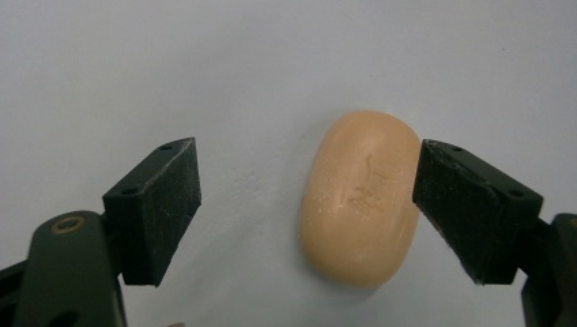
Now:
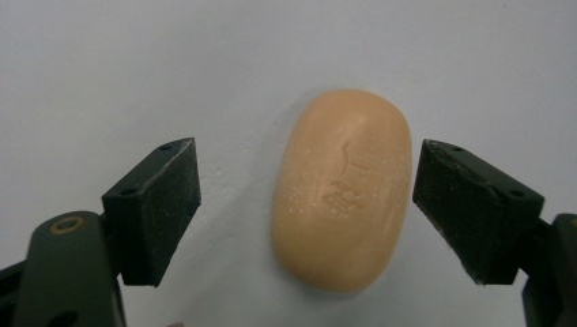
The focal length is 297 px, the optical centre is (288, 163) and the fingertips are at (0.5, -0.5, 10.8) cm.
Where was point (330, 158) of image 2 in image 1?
[355, 167]
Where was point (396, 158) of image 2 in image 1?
[411, 171]
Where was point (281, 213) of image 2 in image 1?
[310, 212]
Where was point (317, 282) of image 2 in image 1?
[341, 276]
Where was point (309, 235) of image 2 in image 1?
[335, 232]
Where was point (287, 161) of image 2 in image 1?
[317, 168]
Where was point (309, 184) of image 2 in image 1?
[336, 188]
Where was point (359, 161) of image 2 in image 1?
[380, 171]
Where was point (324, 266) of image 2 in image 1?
[348, 261]
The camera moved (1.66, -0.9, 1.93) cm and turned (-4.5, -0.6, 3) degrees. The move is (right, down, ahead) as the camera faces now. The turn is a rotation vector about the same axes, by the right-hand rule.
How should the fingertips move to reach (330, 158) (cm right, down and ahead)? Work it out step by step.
Match in image 1: (355, 167)
Lens distortion: small
Without the rotation = (355, 167) rotated by (4.5, 0.6, -3) degrees = (358, 140)
Disparity in x = 358 - 330 = 28 px
Pixels from centre = 358 - 288 = 70 px
Depth = (focal length * move right - pixels from centre * move ahead) / disparity = (297 * 1.66 - 70 * 1.93) / 28 = (493.02 - 135.1) / 28 = 357.92 / 28 = 12.8 cm
Right of the camera = (x - centre x) * depth / focal length = (330 - 288) * 12.8 / 297 = 1.8 cm
Down from the camera = (y - centre y) * depth / focal length = (158 - 163) * 12.8 / 297 = -0.2 cm
Offset = (right, down, depth) - fingertips = (1.8, -0.2, 12.8) - (0.5, -0.5, 10.8) = (1.3, 0.3, 2.0) cm
Between the fingers? no
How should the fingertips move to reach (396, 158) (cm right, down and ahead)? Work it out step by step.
Match in image 1: (411, 171)
Lens distortion: small
Without the rotation = (411, 171) rotated by (4.5, 0.6, -3) degrees = (415, 141)
Disparity in x = 415 - 396 = 19 px
Pixels from centre = 415 - 288 = 127 px
Depth = (focal length * move right - pixels from centre * move ahead) / disparity = (297 * 1.66 - 127 * 1.93) / 19 = (493.02 - 245.11) / 19 = 247.91 / 19 = 13.0 cm
Right of the camera = (x - centre x) * depth / focal length = (396 - 288) * 13.0 / 297 = 4.7 cm
Down from the camera = (y - centre y) * depth / focal length = (158 - 163) * 13.0 / 297 = -0.2 cm
Offset = (right, down, depth) - fingertips = (4.7, -0.2, 13.0) - (0.5, -0.5, 10.8) = (4.2, 0.3, 2.2) cm
Between the fingers? no
